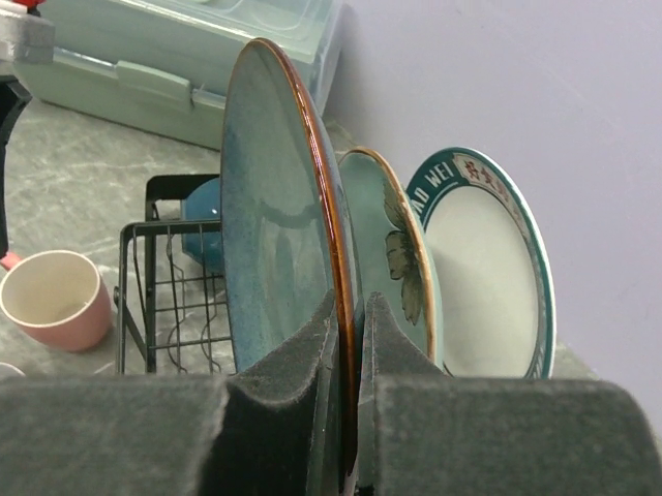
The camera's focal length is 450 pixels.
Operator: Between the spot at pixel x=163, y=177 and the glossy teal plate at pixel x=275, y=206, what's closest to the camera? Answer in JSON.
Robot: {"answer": "glossy teal plate at pixel x=275, y=206"}
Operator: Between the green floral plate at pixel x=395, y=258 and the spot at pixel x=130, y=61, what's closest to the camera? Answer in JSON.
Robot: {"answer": "green floral plate at pixel x=395, y=258"}
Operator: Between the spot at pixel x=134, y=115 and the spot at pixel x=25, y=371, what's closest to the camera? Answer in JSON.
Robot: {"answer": "spot at pixel x=25, y=371"}
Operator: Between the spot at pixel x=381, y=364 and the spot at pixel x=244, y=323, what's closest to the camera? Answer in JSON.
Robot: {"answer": "spot at pixel x=381, y=364"}
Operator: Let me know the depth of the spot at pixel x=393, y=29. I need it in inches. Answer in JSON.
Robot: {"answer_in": 24.5}
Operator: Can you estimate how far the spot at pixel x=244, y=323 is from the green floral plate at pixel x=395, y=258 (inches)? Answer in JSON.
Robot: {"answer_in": 3.8}
